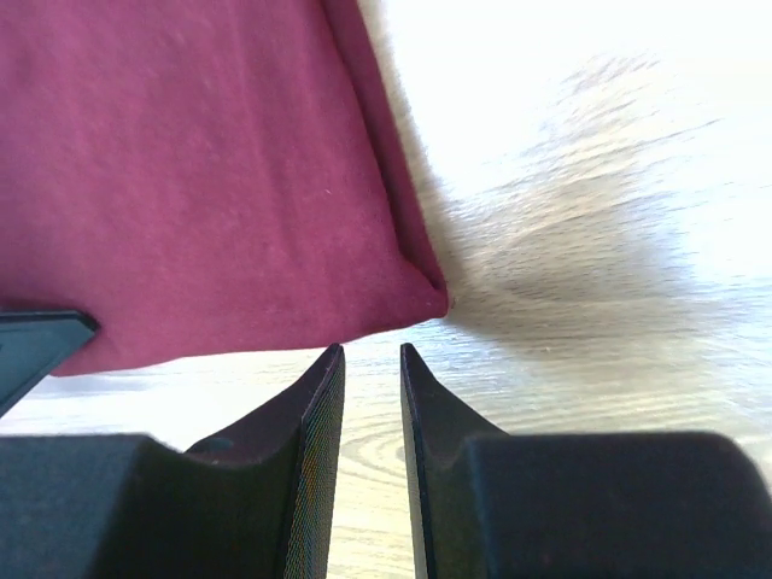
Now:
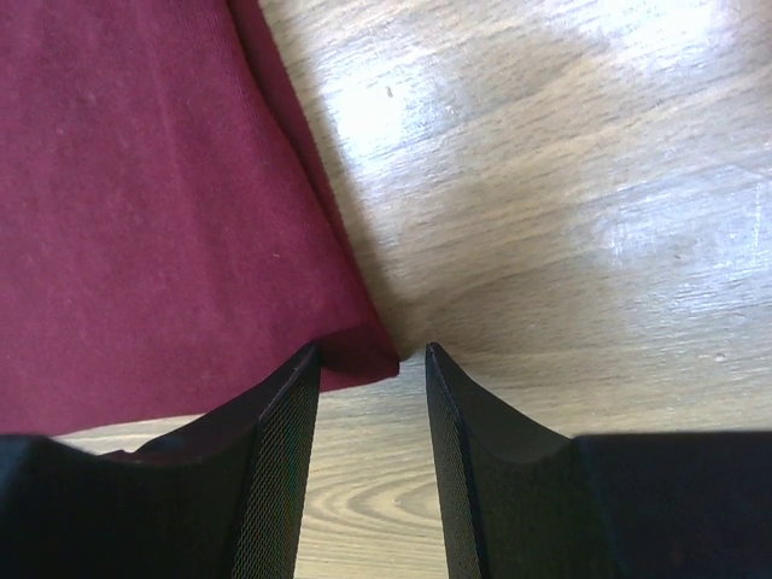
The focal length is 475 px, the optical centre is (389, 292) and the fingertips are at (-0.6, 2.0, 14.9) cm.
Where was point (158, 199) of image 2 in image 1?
[234, 136]
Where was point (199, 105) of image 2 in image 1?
[269, 39]
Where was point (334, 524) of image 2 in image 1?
[382, 473]
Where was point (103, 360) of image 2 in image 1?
[177, 293]
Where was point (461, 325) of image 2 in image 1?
[521, 269]
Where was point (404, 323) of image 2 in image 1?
[463, 268]
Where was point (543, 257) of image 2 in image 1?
[612, 197]
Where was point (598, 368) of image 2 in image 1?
[666, 319]
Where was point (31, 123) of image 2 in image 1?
[126, 64]
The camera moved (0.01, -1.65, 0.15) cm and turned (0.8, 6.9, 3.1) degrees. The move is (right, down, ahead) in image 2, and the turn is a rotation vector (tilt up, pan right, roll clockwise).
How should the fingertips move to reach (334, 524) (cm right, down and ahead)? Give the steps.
Same point in image 1: (382, 473)
Lens distortion: small
With the camera's turn undone = (382, 473) rotated by (-0.8, -6.9, -3.1) degrees = (334, 484)
Shift in y = 484 − 524 = -40 px
Pixels from centre = 484 − 292 = 192 px
Depth = (focal length × move down − pixels from centre × move ahead) ÷ shift = (475 × (-1.65) − 192 × 0.15) ÷ (-40) = (-783.75 − 28.8) ÷ (-40) = -812.55 ÷ (-40) = 20.3 cm
Right of the camera = (x − centre x) × depth ÷ focal length = (334 − 389) × 20.3 ÷ 475 = -2.4 cm
Down from the camera = (y − centre y) × depth ÷ focal length = (524 − 292) × 20.3 ÷ 475 = 9.9 cm
From the fingertips = (right, down, depth) − fingertips = (-2.4, 9.9, 20.3) − (-0.6, 2.0, 14.9) = (-1.8, 7.9, 5.4) cm
Between the fingers? no
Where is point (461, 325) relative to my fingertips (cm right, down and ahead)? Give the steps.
Same point in image 1: (521, 269)
Lens distortion: small
With the camera's turn undone = (521, 269) rotated by (-0.8, -6.9, -3.1) degrees = (460, 271)
Shift in y = 271 − 325 = -54 px
Pixels from centre = 271 − 292 = -21 px
Depth = (focal length × move down − pixels from centre × move ahead) ÷ shift = (475 × (-1.65) − (-21) × 0.15) ÷ (-54) = (-783.75 − (-3.15)) ÷ (-54) = -780.6 ÷ (-54) = 14.5 cm
Right of the camera = (x − centre x) × depth ÷ focal length = (461 − 389) × 14.5 ÷ 475 = 2.2 cm
Down from the camera = (y − centre y) × depth ÷ focal length = (325 − 292) × 14.5 ÷ 475 = 1.0 cm
From the fingertips = (right, down, depth) − fingertips = (2.2, 1.0, 14.5) − (-0.6, 2.0, 14.9) = (2.8, -1.0, -0.4) cm
Between the fingers? maybe
